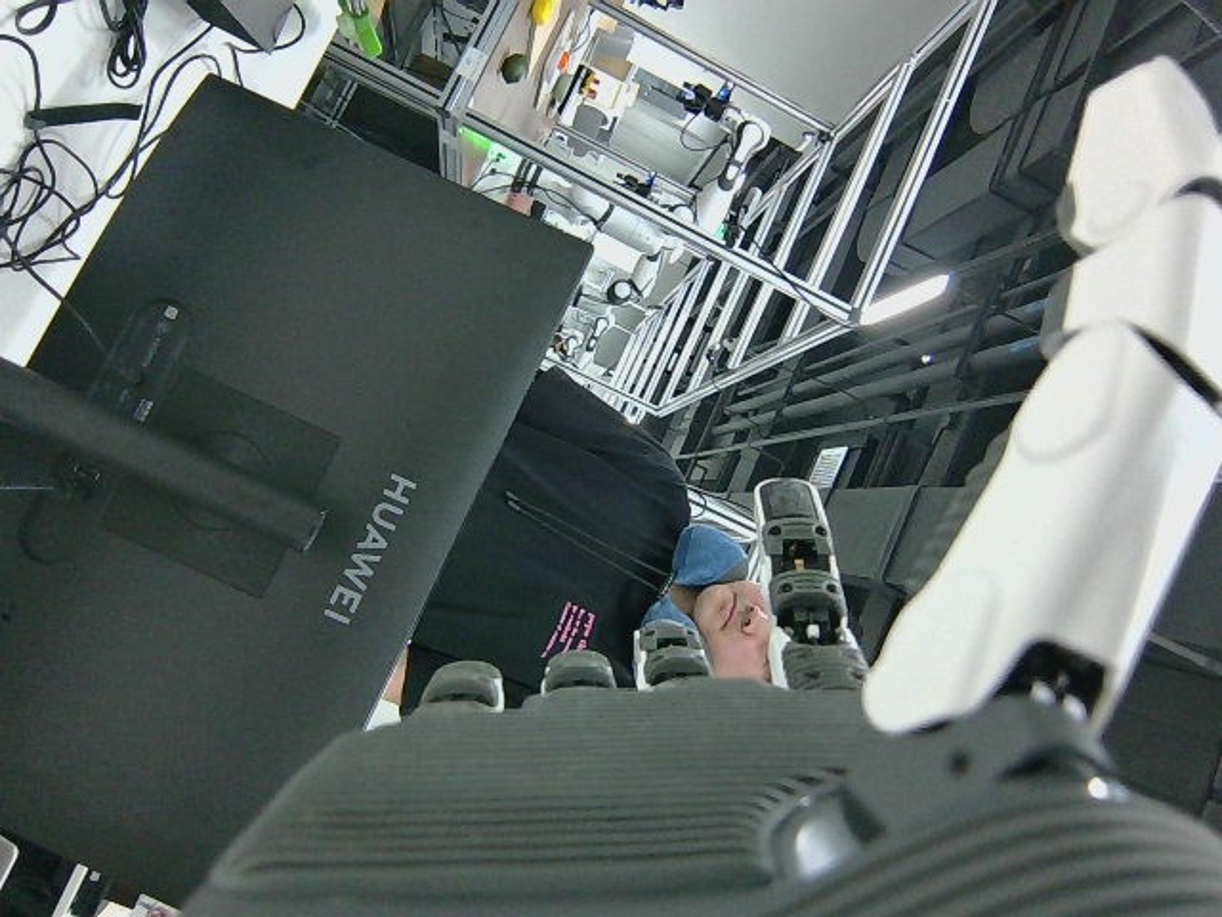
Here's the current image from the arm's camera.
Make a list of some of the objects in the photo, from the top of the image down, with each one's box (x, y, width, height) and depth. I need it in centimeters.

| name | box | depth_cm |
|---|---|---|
| black cable | [97, 0, 52, 90] | 72.7 |
| black Huawei monitor | [0, 80, 590, 822] | 62.5 |

